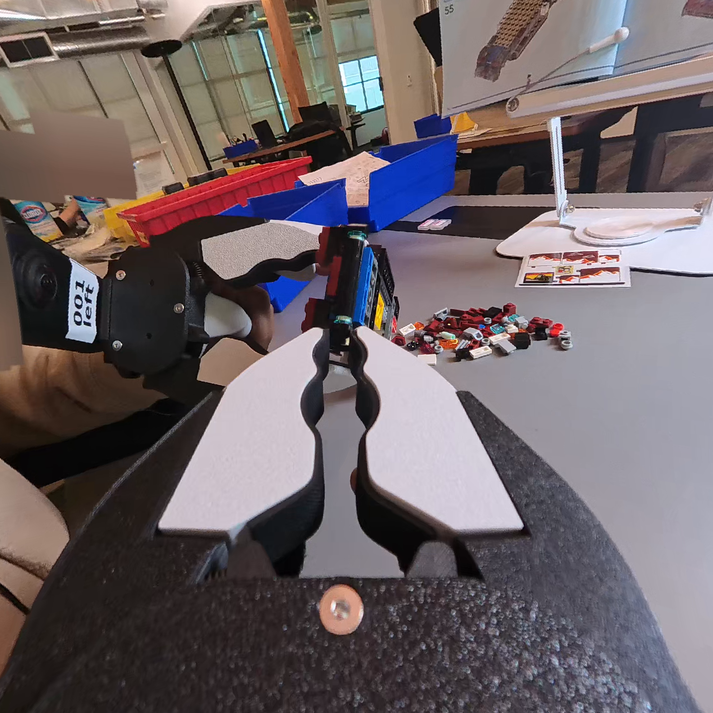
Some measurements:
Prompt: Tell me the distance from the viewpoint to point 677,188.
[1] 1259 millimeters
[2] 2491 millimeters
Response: 2

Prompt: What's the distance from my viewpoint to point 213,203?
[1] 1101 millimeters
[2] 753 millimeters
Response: 2

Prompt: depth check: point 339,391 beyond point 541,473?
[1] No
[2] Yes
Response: 2

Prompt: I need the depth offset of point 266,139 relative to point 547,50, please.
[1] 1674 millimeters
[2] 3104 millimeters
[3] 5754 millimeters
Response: 2

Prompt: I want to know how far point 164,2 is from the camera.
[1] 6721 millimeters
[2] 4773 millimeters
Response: 2

